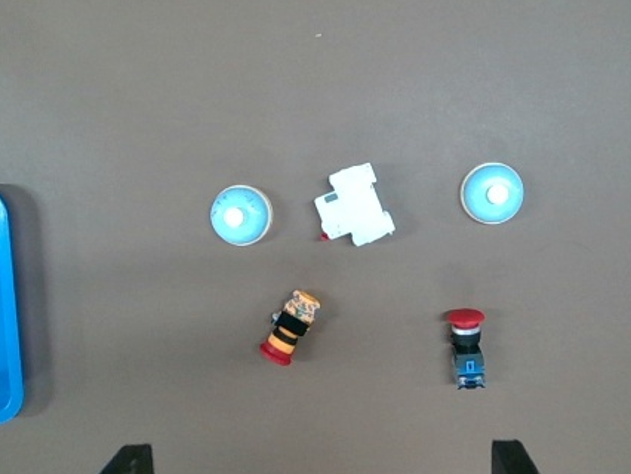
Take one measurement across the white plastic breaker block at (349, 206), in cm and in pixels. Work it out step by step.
True span ≈ 7.6 cm
Opposite edges: (337, 173), (364, 243)
Apparent span = √((364 − 337)² + (243 − 173)²) = 75 px
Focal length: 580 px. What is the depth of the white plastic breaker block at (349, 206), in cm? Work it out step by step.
Distance = focal length × true span / apparent span = 580 × 7.6 / 75 = 58.8 cm
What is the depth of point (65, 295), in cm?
63.5
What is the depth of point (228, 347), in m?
0.633
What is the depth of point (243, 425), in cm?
64.2
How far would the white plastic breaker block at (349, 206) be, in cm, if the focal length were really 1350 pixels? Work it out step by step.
Distance = focal length × true span / apparent span = 1350 × 7.6 / 75 = 136.8 cm
